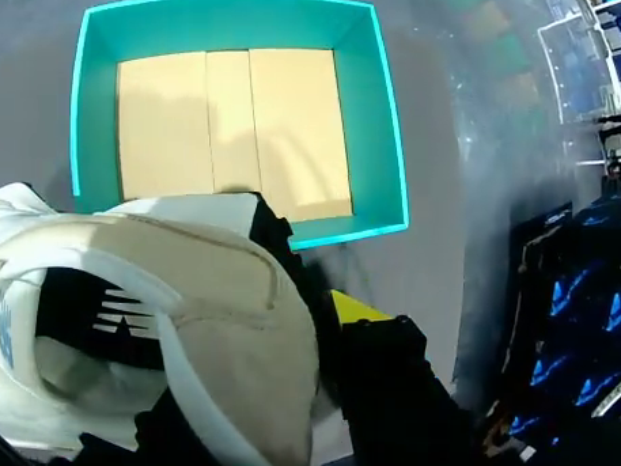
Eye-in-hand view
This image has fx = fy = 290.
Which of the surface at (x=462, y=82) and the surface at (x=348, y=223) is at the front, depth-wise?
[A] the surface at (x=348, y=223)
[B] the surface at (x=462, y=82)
A
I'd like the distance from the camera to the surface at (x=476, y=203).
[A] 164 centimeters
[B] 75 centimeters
A
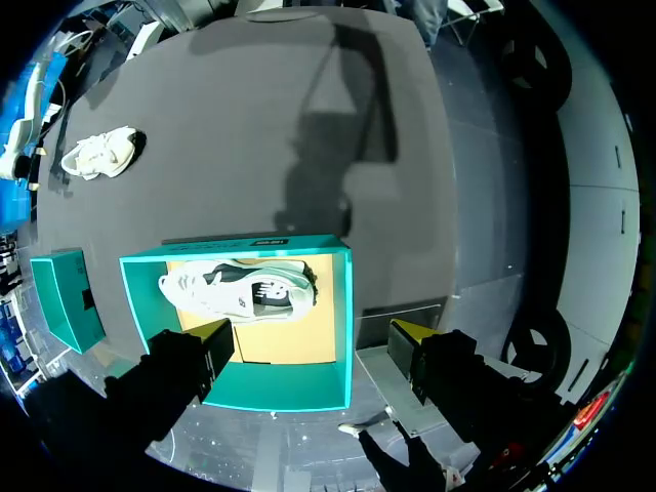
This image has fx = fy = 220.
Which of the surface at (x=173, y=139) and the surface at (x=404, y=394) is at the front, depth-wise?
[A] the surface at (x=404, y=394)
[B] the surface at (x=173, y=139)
A
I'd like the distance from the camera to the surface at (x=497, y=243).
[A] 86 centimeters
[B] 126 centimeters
B
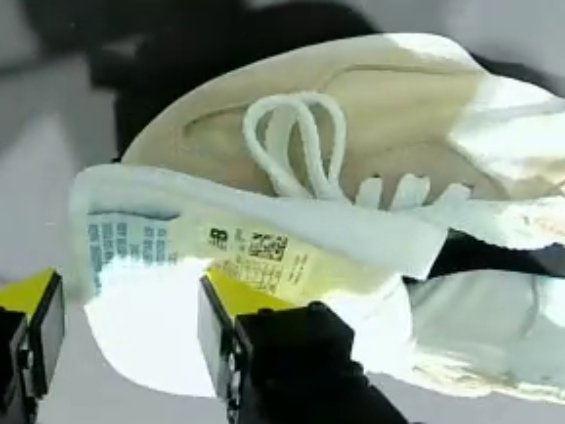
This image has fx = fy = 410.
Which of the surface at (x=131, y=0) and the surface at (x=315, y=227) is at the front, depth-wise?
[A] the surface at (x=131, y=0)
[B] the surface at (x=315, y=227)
B
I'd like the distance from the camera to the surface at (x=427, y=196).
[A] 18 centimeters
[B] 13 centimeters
A
